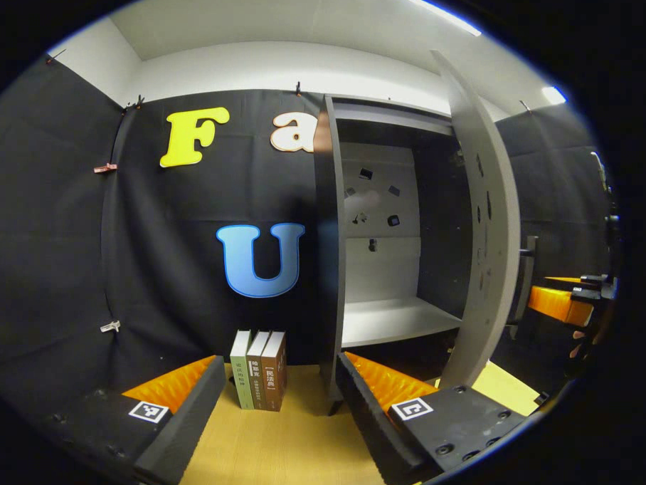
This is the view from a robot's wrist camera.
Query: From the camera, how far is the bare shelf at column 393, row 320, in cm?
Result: 57.9
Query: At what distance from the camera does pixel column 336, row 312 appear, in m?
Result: 0.451
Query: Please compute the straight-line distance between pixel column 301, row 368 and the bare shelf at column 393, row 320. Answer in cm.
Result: 47.8
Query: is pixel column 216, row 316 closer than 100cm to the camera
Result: Yes.
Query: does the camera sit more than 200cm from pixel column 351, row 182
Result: No.
